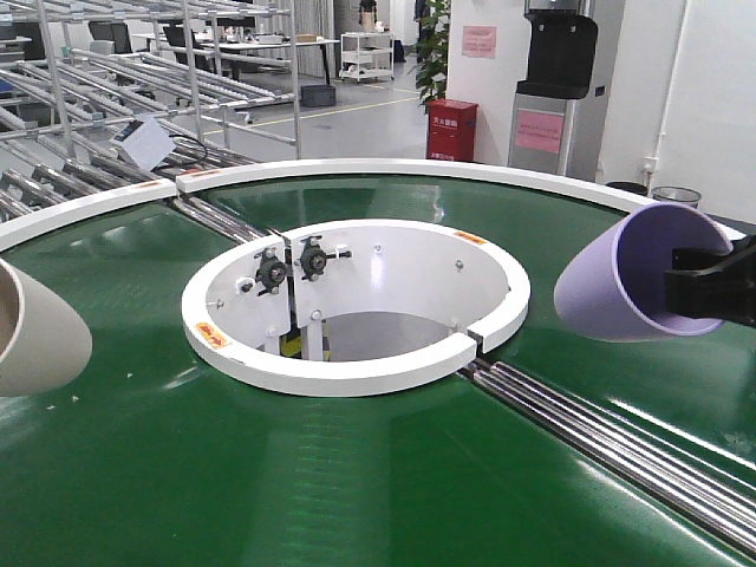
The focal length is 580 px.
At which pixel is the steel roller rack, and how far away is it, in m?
(136, 110), 2.380 m
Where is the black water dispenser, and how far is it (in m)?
(560, 121), 3.314 m
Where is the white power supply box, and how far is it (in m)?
(144, 139), 1.992 m
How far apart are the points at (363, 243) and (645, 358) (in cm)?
65.6
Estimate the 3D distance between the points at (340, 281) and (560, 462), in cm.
76.1
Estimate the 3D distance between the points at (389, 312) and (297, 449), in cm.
71.1
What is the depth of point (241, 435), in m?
0.766
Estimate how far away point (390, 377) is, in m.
0.822
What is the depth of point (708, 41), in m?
2.998
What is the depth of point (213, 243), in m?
1.343
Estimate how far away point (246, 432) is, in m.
0.769
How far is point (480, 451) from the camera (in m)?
0.736
